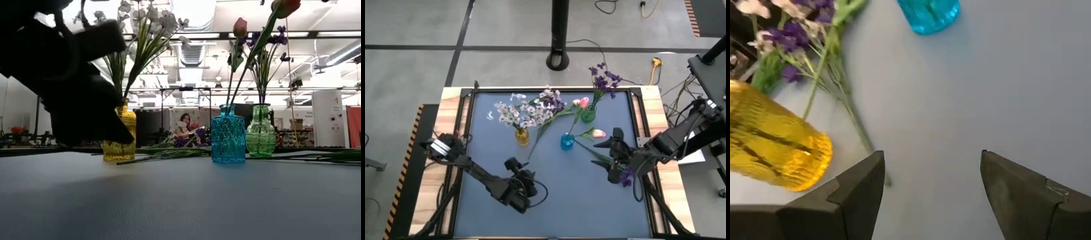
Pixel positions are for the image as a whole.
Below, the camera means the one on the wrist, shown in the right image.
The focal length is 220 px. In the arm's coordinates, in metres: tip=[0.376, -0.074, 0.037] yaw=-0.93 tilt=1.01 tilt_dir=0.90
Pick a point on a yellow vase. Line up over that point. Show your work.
Yellow vase: pixel (764, 146)
Where the gripper would land: (954, 187)
Offset right in the image: about -0.127 m
Offset up in the image: about 0.029 m
Image right, in the arm's axes = (cos(yaw), sin(yaw)) = (cos(-0.93), sin(-0.93)) = (0.598, -0.802)
Image up, in the arm's axes = (-sin(yaw), cos(yaw)) = (0.802, 0.598)
Move = offset right * image right + offset up * image up = -0.127 * (0.598, -0.802) + 0.029 * (0.802, 0.598) = (-0.053, 0.119) m
Goal = tip + move = (0.376, -0.074) + (-0.053, 0.119) = (0.323, 0.045) m
Distance to move = sqrt((-0.053)^2 + 0.119^2) = 0.130 m
Lined up before the move (within 0.02 m)? 0.130 >= 0.02, so no
